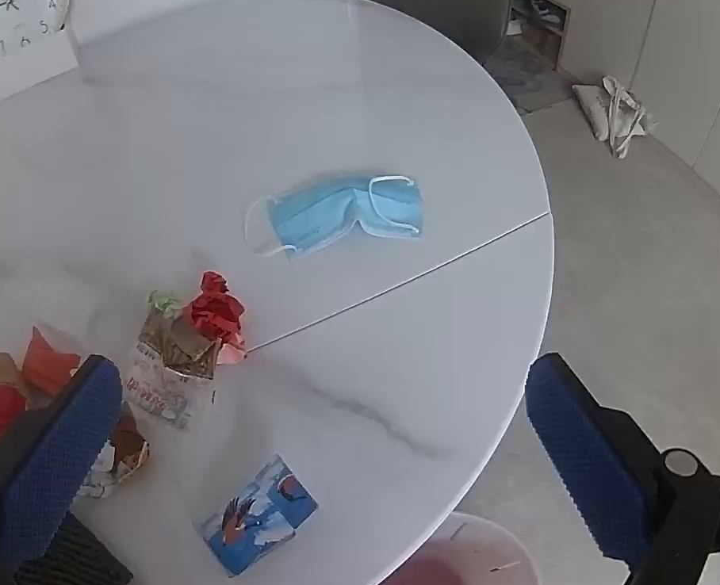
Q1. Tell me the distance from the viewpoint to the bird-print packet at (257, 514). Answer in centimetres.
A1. Approx. 31.8 cm.

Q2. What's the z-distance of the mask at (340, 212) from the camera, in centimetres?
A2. Approx. 48.6 cm.

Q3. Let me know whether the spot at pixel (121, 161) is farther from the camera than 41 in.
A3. No.

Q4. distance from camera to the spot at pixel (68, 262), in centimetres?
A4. Approx. 48.1 cm.

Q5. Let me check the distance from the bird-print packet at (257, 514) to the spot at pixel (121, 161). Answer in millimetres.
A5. Approx. 483 mm.

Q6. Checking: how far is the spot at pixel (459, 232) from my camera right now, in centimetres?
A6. Approx. 49.7 cm.

